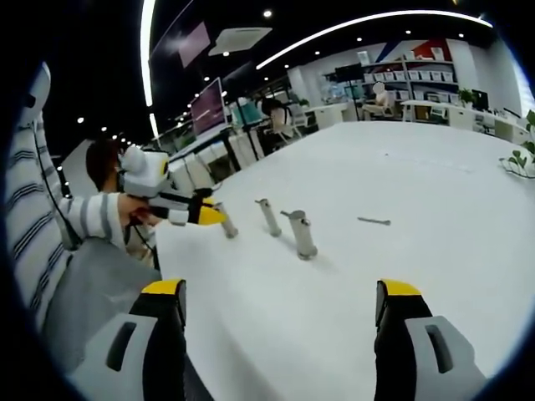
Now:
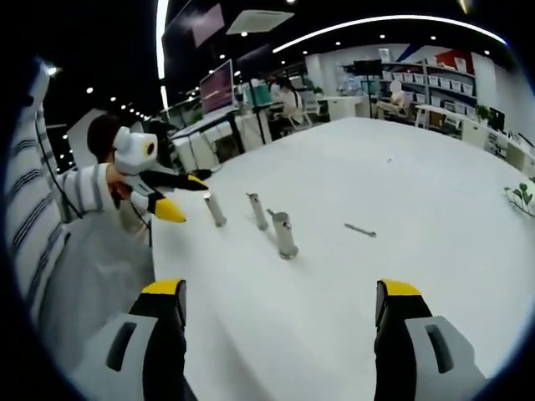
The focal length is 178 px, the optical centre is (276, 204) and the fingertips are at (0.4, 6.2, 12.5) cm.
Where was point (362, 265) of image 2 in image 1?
[381, 257]
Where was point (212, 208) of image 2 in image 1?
[223, 220]
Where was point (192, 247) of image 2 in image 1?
[205, 261]
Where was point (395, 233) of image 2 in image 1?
[407, 219]
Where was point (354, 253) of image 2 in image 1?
[373, 243]
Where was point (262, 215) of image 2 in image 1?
[274, 221]
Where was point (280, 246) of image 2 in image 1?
[298, 248]
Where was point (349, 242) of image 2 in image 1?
[366, 234]
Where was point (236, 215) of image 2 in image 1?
[247, 225]
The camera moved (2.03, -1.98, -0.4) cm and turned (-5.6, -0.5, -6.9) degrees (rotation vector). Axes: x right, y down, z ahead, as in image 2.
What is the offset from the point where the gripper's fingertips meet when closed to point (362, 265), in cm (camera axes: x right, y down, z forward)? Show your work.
Same point in image 1: (381, 257)
Lens distortion: too large to triangulate
Estimated depth ≈ 19.3 cm
Right of the camera ≈ 10.7 cm
Down from the camera ≈ 7.6 cm
Offset = (right, down, depth) - fingertips = (10.7, 7.6, 19.3) - (0.4, 6.2, 12.5) = (10.3, 1.4, 6.8) cm
Between the fingers? no
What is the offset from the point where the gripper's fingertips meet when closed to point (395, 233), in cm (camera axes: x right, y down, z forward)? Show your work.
Same point in image 1: (407, 219)
Lens distortion: too large to triangulate
Estimated depth ≈ 21.5 cm
Right of the camera ≈ 17.5 cm
Down from the camera ≈ 4.3 cm
Offset = (right, down, depth) - fingertips = (17.5, 4.3, 21.5) - (0.4, 6.2, 12.5) = (17.1, -1.9, 9.0) cm
Between the fingers? no
